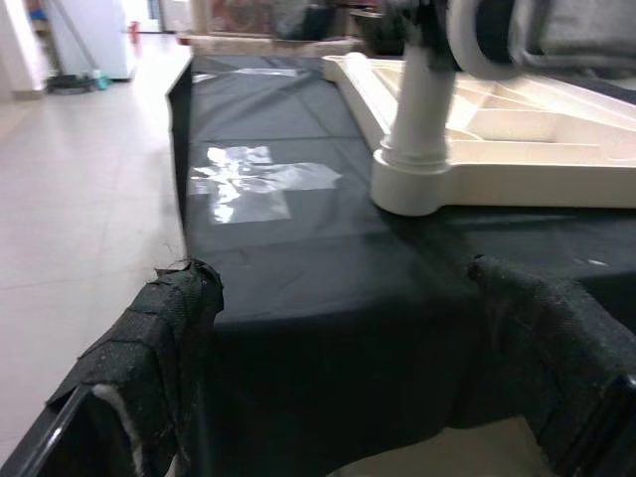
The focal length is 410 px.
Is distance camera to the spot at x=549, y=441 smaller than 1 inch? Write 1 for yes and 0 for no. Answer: 0
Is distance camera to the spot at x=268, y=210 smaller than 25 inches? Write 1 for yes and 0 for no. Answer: 1
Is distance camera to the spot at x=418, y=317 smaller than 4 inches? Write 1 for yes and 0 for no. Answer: 0
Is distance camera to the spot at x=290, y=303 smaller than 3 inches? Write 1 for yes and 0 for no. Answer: 0
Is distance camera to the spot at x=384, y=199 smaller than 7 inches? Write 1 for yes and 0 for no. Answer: 0
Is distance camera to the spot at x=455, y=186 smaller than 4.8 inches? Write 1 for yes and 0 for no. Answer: 0
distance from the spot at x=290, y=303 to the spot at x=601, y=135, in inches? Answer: 15.3 inches
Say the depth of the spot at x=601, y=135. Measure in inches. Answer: 16.2 inches
